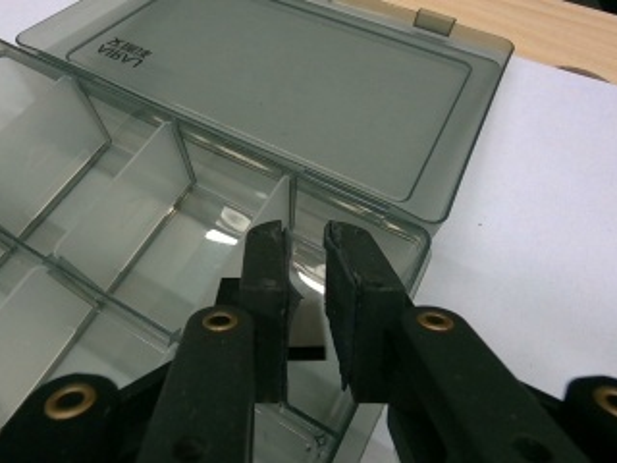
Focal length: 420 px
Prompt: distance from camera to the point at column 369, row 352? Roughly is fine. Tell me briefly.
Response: The range from the camera to the point at column 369, row 352 is 8 centimetres.

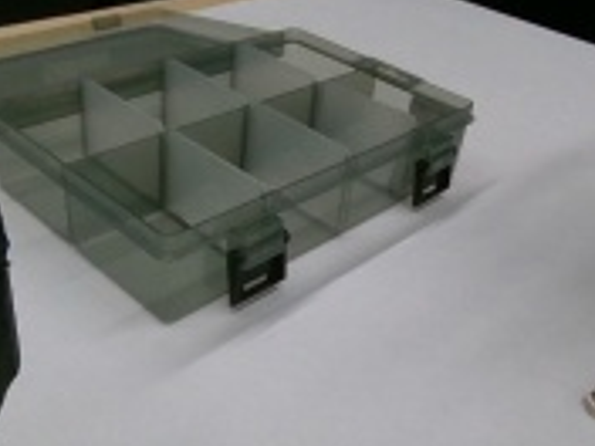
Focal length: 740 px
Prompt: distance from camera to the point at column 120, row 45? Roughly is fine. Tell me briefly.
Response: The range from the camera to the point at column 120, row 45 is 48 centimetres.

